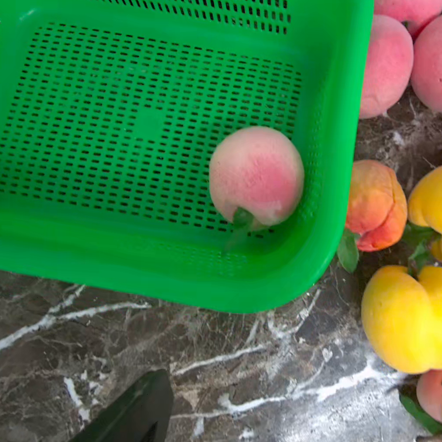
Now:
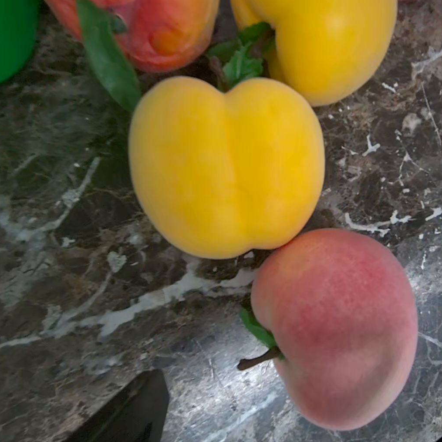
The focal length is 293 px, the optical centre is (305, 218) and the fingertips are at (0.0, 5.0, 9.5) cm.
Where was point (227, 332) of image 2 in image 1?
[392, 410]
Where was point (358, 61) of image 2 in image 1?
out of view
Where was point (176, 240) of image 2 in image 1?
[391, 364]
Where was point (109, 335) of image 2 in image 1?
[321, 401]
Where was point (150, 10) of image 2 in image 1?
[377, 233]
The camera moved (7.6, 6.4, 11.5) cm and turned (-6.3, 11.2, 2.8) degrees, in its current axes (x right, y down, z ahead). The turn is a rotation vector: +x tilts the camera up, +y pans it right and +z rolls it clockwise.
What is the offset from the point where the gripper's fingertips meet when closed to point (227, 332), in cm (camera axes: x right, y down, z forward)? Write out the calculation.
In image 1: (392, 410)
Lens distortion: small
Without the rotation = (392, 410) rotated by (6.3, -11.2, -2.8) degrees = (337, 358)
Disparity in x = 337 - 227 = 110 px
Pixels from centre = 337 - 305 = 32 px
Depth = (focal length * move right - pixels from centre * move ahead) / disparity = (293 * 7.6 - 32 * 11.5) / 110 = (2226.8 - 368) / 110 = 1858.8 / 110 = 16.9 cm
Right of the camera: about -4.5 cm
Down from the camera: about 6.2 cm
From the fingertips = (right, down, depth) - fingertips = (-4.5, 6.2, 16.9) - (0.0, 5.0, 9.5) = (-4.5, 1.2, 7.4) cm
Is that point where the fingertips would close? no
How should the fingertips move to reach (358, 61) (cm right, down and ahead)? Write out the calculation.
In image 1: out of view, so can't triangulate
Depth by eye: about 13.1 cm
Right of the camera: about 2.4 cm
Down from the camera: about -6.6 cm
From the fingertips = (right, down, depth) - fingertips = (2.4, -6.6, 13.1) - (0.0, 5.0, 9.5) = (2.4, -11.6, 3.6) cm
Is that point where the fingertips would close? no
